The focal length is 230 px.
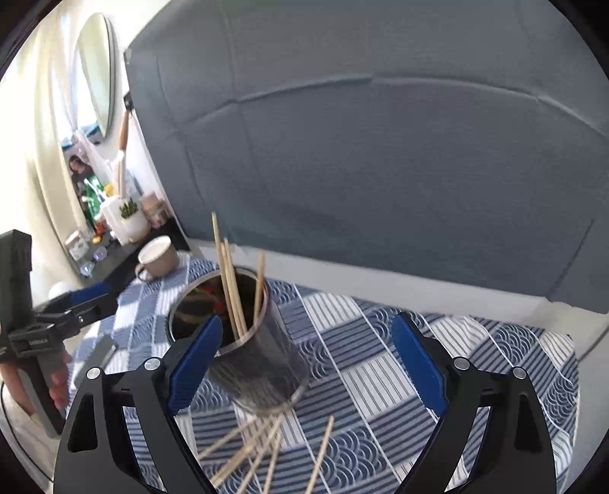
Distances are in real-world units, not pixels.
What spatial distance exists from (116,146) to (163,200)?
0.304 metres

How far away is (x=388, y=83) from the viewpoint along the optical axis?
8.06 inches

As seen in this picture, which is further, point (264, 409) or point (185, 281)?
point (185, 281)

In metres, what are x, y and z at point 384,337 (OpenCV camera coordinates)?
(0.115, 0.122, 0.307)

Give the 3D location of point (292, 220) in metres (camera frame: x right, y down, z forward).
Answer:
(-0.020, -0.058, 0.417)

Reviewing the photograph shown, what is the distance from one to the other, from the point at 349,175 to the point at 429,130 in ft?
0.422

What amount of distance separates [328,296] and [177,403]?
1.120 ft

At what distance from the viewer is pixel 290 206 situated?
1.303ft

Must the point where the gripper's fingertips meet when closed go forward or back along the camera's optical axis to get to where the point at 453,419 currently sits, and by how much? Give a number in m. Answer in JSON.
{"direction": "back", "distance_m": 0.086}

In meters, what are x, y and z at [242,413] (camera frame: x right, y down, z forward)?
(-0.081, 0.212, 0.248)

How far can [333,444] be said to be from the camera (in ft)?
0.664

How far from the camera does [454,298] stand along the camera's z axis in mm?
327

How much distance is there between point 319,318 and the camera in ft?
1.174

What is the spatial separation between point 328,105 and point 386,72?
0.088 metres

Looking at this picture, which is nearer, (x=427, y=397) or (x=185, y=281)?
(x=427, y=397)

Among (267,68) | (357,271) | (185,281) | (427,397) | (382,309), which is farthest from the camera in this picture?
(185,281)

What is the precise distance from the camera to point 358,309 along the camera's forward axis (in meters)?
0.356

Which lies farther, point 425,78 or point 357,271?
point 357,271

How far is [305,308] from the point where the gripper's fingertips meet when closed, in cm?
25.5

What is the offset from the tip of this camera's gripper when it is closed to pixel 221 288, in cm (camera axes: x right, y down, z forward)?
(-8.8, 0.1, 10.4)

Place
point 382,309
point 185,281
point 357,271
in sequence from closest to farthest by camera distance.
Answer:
point 382,309
point 357,271
point 185,281

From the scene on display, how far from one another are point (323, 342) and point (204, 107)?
1.446 ft

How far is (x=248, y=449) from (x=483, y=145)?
461mm

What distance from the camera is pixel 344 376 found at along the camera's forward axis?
10.80 inches

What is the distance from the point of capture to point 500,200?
21.9cm

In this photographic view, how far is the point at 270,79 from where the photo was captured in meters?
0.260

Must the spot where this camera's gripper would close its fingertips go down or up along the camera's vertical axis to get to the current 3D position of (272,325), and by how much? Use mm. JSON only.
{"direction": "down", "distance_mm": 24}
